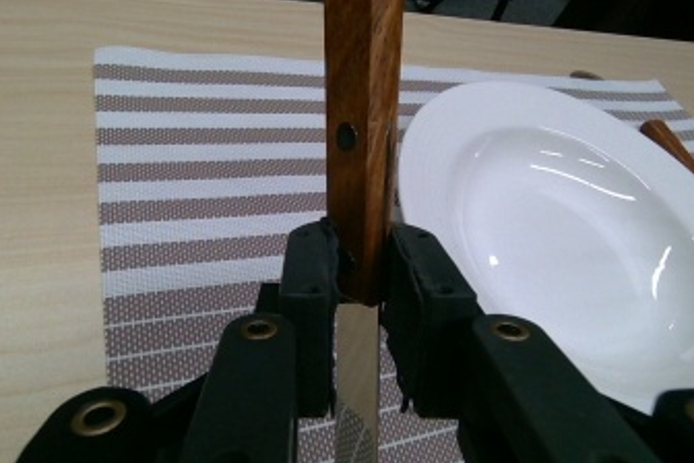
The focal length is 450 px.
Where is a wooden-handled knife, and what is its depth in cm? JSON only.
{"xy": [358, 145], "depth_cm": 8.9}
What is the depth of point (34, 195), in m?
0.189
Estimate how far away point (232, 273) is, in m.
0.193
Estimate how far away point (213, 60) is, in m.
0.263
